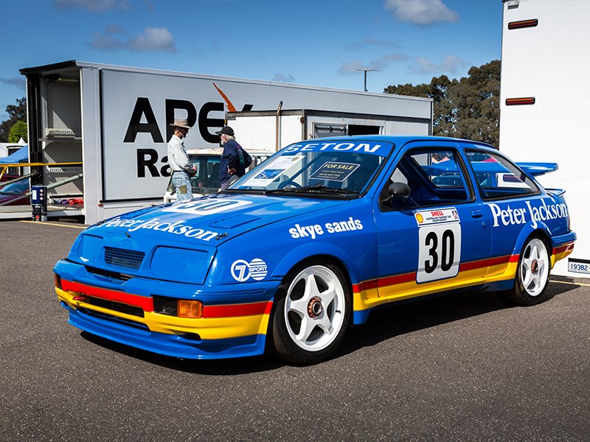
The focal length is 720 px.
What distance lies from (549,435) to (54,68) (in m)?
12.2

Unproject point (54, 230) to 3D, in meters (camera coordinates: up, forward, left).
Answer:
(-0.18, 12.91, 4.29)

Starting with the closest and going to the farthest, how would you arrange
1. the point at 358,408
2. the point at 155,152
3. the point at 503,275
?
1. the point at 358,408
2. the point at 503,275
3. the point at 155,152

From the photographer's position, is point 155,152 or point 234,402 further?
point 155,152

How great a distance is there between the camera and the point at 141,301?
4176 mm

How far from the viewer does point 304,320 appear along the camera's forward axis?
451cm

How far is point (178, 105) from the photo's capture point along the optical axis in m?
14.6

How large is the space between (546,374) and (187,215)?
8.07ft

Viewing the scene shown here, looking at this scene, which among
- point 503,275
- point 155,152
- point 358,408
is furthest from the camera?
point 155,152

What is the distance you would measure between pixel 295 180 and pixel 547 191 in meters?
2.82

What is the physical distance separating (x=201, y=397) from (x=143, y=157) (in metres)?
10.7

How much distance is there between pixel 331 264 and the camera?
463 cm

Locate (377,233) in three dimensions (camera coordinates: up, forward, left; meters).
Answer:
(-0.09, 4.88, -0.56)

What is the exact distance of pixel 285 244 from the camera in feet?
14.3

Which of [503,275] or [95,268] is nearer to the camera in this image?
[95,268]

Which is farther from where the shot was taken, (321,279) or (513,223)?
(513,223)

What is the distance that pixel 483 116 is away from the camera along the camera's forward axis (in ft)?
200

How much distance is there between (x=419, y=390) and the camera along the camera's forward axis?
13.4 ft

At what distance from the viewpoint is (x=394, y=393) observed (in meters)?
4.02

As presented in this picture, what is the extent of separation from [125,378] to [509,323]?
10.2ft

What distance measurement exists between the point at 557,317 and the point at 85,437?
162 inches

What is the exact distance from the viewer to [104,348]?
4.81 meters

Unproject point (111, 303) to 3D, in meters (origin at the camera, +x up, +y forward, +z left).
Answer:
(-0.50, 4.39, 1.11)
